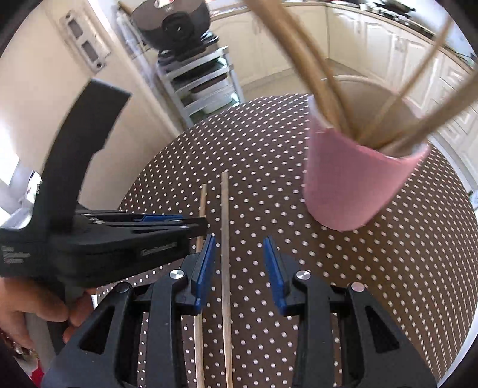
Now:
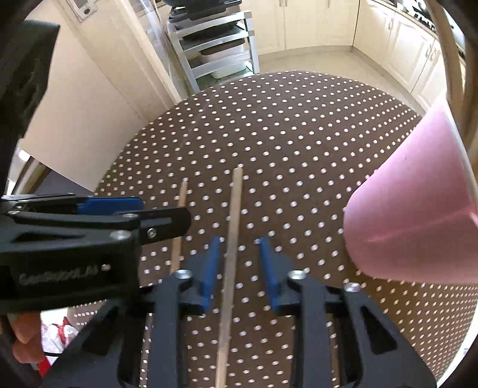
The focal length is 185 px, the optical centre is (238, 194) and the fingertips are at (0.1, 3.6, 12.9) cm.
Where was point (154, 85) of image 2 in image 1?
[156, 123]
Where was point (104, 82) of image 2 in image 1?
[118, 124]
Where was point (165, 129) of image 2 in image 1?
[166, 162]
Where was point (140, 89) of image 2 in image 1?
[145, 128]
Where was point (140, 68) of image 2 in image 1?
[144, 109]
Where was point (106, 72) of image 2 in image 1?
[119, 115]
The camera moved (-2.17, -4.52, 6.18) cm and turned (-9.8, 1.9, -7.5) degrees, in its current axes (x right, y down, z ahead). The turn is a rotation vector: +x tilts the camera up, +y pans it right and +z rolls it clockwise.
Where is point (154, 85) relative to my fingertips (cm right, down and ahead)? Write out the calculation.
In image 1: (156, 123)
Lens distortion: too large to triangulate
Depth ≈ 19.9 cm
Right of the camera ≈ -11.4 cm
Down from the camera ≈ -14.9 cm
From the fingertips = (right, down, depth) − fingertips = (-11.4, -14.9, 19.9) − (0.1, 3.6, 12.9) = (-11.5, -18.5, 7.0) cm
If I closed now, would that point be between the fingertips? no
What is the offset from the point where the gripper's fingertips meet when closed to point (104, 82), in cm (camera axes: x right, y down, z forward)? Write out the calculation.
In image 1: (118, 124)
Lens distortion: too large to triangulate
Depth ≈ 14.8 cm
Right of the camera ≈ -16.3 cm
Down from the camera ≈ -13.7 cm
From the fingertips = (right, down, depth) − fingertips = (-16.3, -13.7, 14.8) − (0.1, 3.6, 12.9) = (-16.4, -17.3, 1.9) cm
If I closed now, would that point be between the fingertips? no
